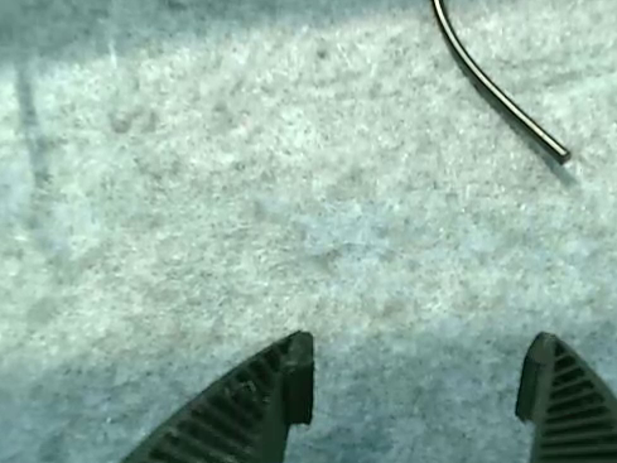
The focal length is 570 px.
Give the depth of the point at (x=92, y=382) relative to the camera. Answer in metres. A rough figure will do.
0.14 metres
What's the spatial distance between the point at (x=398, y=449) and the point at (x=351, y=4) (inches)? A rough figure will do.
5 inches
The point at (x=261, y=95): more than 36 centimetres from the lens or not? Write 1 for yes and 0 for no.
0
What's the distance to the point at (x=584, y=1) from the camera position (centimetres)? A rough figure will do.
15 centimetres
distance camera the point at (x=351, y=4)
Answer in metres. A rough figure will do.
0.16 metres
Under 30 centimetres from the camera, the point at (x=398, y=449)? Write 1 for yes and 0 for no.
1
